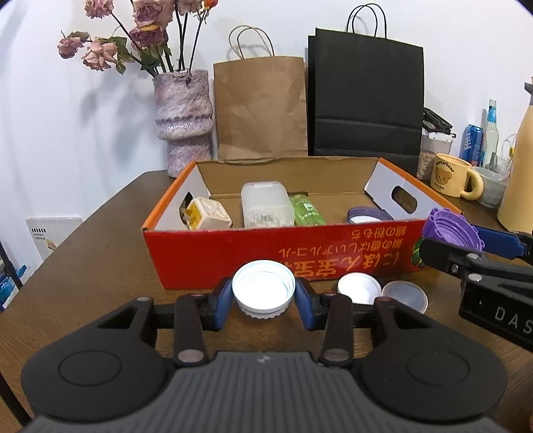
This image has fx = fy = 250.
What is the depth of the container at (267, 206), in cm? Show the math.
True span ~ 6.6 cm
Edges: (242, 206), (291, 203)
Span in the image = sqrt((291 - 242)**2 + (206 - 203)**2) = 49 px
Depth = focal length * true span / span in the image = 250 * 6.6 / 49 = 33.7 cm
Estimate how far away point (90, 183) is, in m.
0.67
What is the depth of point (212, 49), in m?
0.49
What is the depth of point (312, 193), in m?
0.44
